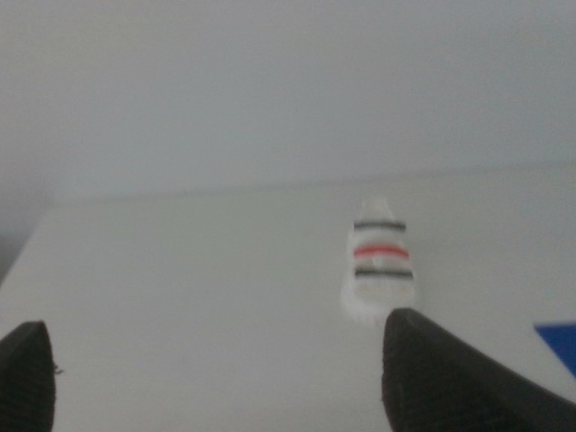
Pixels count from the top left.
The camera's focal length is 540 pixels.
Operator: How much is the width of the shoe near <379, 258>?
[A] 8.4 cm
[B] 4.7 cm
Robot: [B]
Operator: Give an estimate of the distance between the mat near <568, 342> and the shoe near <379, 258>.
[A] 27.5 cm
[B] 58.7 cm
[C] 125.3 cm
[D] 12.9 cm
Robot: [D]
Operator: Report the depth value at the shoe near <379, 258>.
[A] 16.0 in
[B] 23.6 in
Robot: [A]
